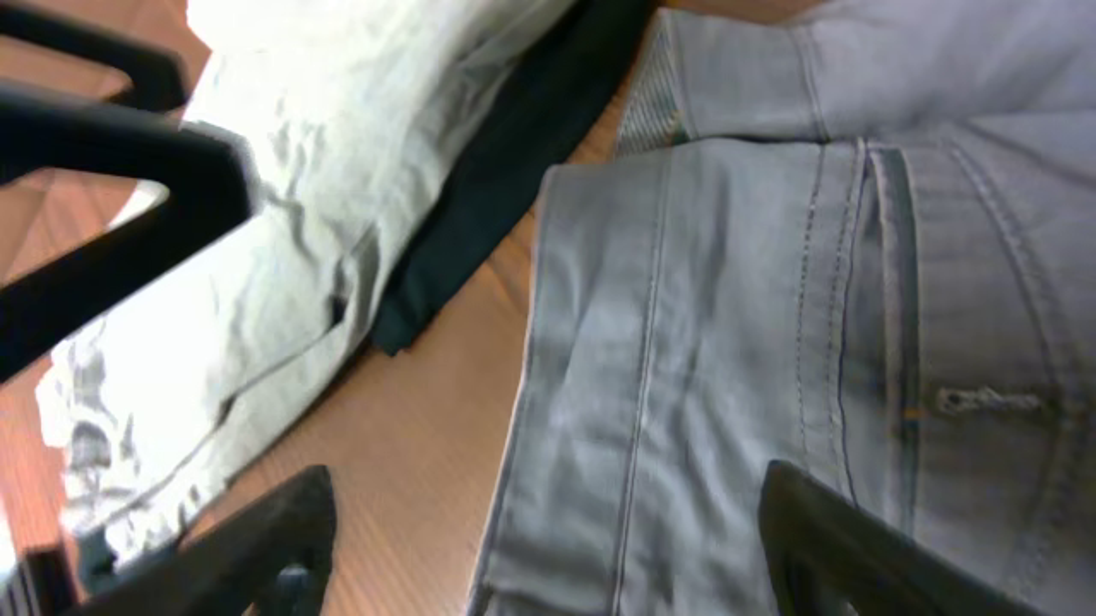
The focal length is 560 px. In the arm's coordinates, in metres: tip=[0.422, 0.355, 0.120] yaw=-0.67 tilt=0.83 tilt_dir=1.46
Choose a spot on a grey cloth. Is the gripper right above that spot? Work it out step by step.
Grey cloth: at (816, 291)
Going straight down, the gripper lands at: (670, 486)
Gap right in the picture ≈ 0.043 m
Gap up in the picture ≈ 0.048 m
Picture right, in the arm's axes = (cos(yaw), sin(yaw)) = (cos(-0.67), sin(-0.67)) = (0.784, -0.621)
Picture up, in the arm's axes = (-sin(yaw), cos(yaw)) = (0.621, 0.784)
Move = gap right · picture right + gap up · picture up = 0.043 · (0.784, -0.621) + 0.048 · (0.621, 0.784) = (0.064, 0.011) m
Target = tip + move = (0.422, 0.355) + (0.064, 0.011) = (0.486, 0.366) m
Distance to move = √(0.064² + 0.011²) = 0.065 m
Lined up (within 0.02 m)? 0.065 ≥ 0.02, so no
